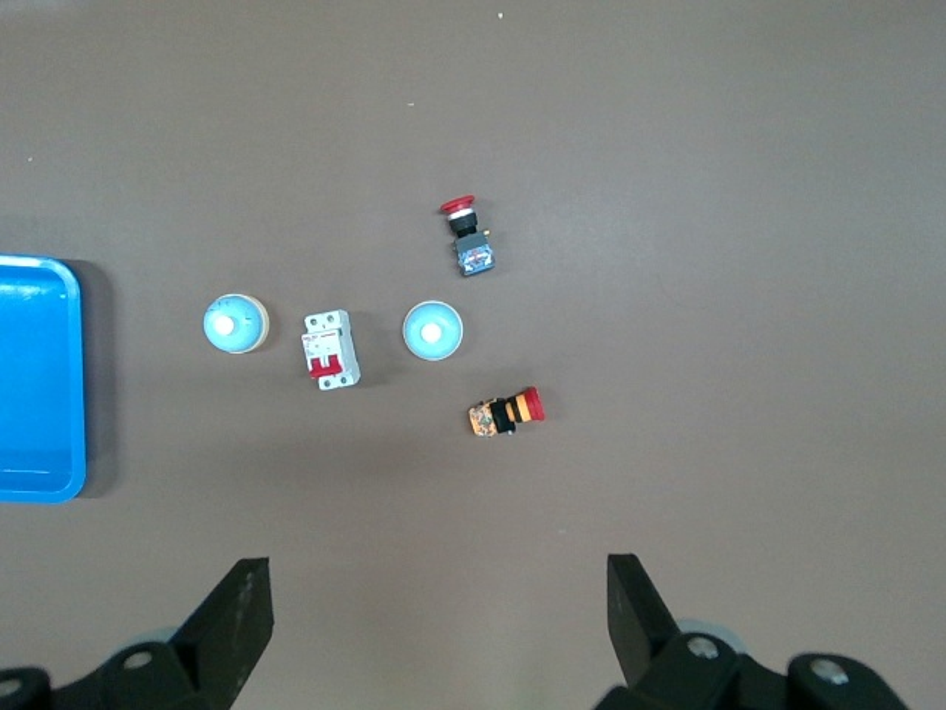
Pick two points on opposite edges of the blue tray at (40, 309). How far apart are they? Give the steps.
Actual span: about 26.0 cm
Edge pixels: (42, 258), (42, 502)
Span in pixels = 502 - 258 = 244 px
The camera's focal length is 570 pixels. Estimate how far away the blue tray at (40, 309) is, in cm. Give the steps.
Depth = focal length * actual span / span in pixels = 570 * 26.0 / 244 = 60.7 cm
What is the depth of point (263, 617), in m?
0.146
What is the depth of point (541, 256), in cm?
61.5
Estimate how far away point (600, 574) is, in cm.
65.9
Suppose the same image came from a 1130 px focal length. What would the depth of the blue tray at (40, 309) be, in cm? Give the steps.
Depth = focal length * actual span / span in pixels = 1130 * 26.0 / 244 = 120.4 cm
